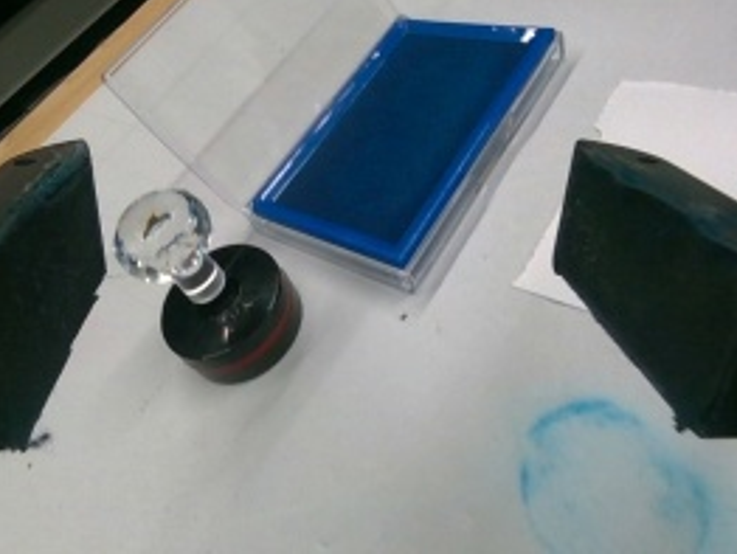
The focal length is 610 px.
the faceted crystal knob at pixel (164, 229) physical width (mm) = 30
